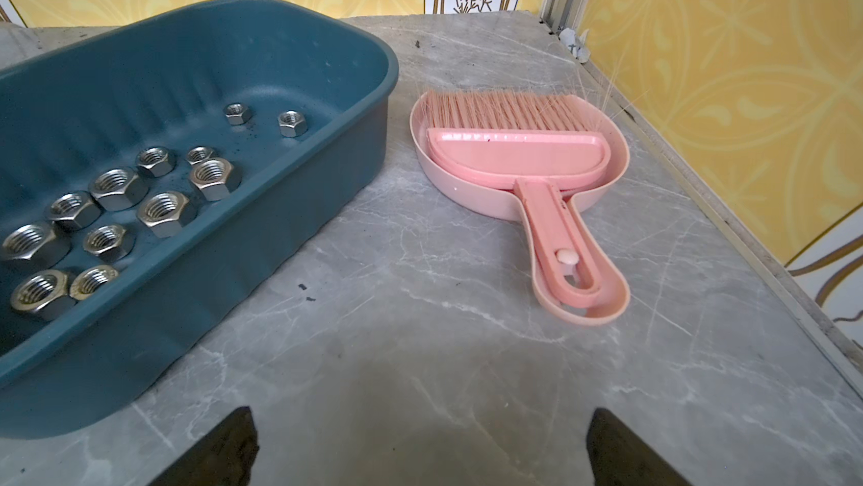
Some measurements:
Input: Up or down relative to the camera picture to get the arm pointing at the dark teal plastic storage box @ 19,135? Use a full sentence.
Output: To line up on the dark teal plastic storage box, the camera view shows the gripper should go up.
Input: Up or down relative to the camera picture to get the arm pointing at the pink brush? Use a full sentence.
Output: To line up on the pink brush, the camera view shows the gripper should go up.
Input: you're the gripper. is the small hex nut @ 36,245 less than 0.09 metres from your fingertips?
Output: No.
Input: How far across, left or right, is the dark teal plastic storage box from the jaws? In metres, please. Use a full sentence.
Output: In the left-right direction, the dark teal plastic storage box is displaced from the claw by 0.22 metres left.
Input: how far left-right is the pink brush relative to the hand
In metres, please. Use a full sentence.
Output: To line the gripper up with the pink brush, it needs to move 0.07 metres right.
Input: How far does the arm still need to advance before the fingertips are even with the pink brush? In metres, please. Use a full sentence.
Output: The approach depth from the fingertips to the pink brush is about 0.18 metres.
Input: What depth does the camera see the dark teal plastic storage box at? In metres, please. Use a full sentence.
Output: The distance from the camera to the dark teal plastic storage box comes out to 0.19 metres.
